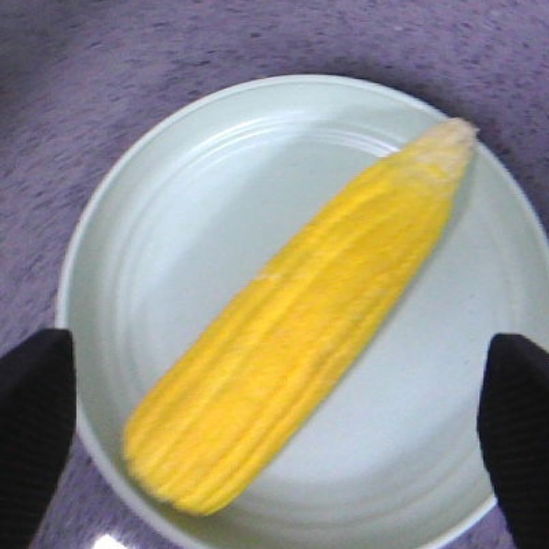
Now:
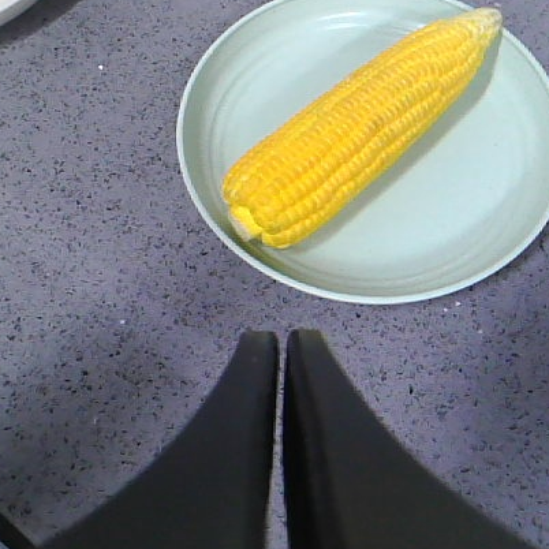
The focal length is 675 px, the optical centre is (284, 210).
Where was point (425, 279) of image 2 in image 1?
[383, 519]
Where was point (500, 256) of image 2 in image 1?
[475, 497]
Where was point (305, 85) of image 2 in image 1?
[224, 224]
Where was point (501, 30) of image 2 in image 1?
[476, 149]
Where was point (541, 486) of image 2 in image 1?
out of view
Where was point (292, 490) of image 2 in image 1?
on the gripper
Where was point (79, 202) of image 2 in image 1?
out of view
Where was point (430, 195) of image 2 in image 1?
[389, 385]
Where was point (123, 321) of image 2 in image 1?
out of view
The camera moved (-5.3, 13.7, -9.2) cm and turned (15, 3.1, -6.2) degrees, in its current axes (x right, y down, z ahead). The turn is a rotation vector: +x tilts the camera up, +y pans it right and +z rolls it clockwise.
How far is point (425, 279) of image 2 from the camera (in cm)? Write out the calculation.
Same point in image 1: (383, 519)
Lens distortion: small
With the camera's turn undone = (383, 519) rotated by (-15, -3.1, 6.2) degrees = (310, 775)
Parallax in y = 775 - 279 = 496 px
Pixels from centre = 775 - 210 = 565 px
Depth = (focal length * move down - pixels from centre * move ahead) / parallax = (675 * 13.7 - 565 * (-9.2)) / 496 = (9247.5 - (-5198)) / 496 = 14445.5 / 496 = 29.1 cm
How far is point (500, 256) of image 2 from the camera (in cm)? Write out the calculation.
Same point in image 1: (475, 497)
Lens distortion: small
With the camera's turn undone = (475, 497) rotated by (-15, -3.1, 6.2) degrees = (418, 753)
Parallax in y = 753 - 256 = 497 px
Pixels from centre = 753 - 210 = 543 px
Depth = (focal length * move down - pixels from centre * move ahead) / parallax = (675 * 13.7 - 543 * (-9.2)) / 497 = (9247.5 - (-4995.6)) / 497 = 14243.1 / 497 = 28.7 cm
